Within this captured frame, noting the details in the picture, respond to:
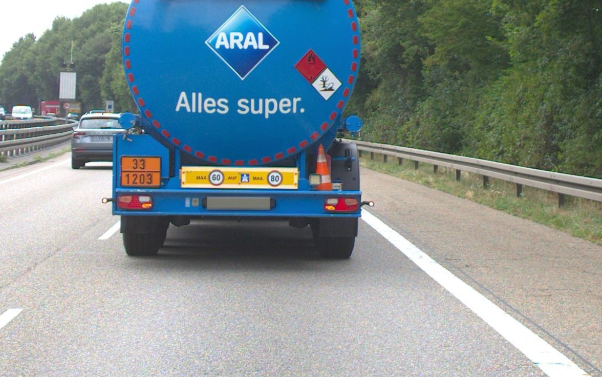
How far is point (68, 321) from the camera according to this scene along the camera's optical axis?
43.1 feet

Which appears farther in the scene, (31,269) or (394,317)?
(31,269)

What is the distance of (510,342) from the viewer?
39.7 feet

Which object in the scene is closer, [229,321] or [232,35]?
[229,321]

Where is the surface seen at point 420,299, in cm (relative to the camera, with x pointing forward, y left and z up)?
(1520, -103, -95)

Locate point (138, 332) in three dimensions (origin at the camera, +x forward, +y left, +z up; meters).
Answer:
(12.47, 1.15, -1.01)

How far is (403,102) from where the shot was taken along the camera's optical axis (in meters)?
75.1

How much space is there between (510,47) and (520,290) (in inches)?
1345

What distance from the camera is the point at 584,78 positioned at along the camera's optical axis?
40.0 metres

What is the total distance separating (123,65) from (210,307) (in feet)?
11.5

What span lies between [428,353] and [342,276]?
6.28 metres

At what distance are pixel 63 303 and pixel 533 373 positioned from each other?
506 centimetres

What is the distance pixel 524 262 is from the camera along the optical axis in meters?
19.7

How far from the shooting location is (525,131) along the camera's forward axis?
1813 inches

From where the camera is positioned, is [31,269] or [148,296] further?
[31,269]

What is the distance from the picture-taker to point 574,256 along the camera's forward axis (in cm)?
2059

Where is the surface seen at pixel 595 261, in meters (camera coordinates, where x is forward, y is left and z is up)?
(19.73, -3.30, -0.82)

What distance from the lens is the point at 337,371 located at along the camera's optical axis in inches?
413

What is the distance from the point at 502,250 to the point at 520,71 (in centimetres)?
3269

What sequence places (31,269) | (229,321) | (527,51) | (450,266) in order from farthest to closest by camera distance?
(527,51)
(450,266)
(31,269)
(229,321)

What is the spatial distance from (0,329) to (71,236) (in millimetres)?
10764

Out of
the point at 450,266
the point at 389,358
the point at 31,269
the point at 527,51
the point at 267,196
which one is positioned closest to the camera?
the point at 389,358

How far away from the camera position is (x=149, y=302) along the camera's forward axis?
1458 cm
